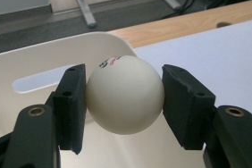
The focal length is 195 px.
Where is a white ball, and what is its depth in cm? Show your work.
Position in the image: (125, 95)
Edges: (125, 55), (125, 134)
Span in the image = 134 - 55 = 79 px
Actual span ≈ 4.3 cm
Distance from the camera = focal length * actual span / span in the image = 195 * 4.3 / 79 = 10.6 cm
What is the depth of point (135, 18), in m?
1.71
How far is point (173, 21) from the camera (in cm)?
52.1
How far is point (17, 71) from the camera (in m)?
0.21
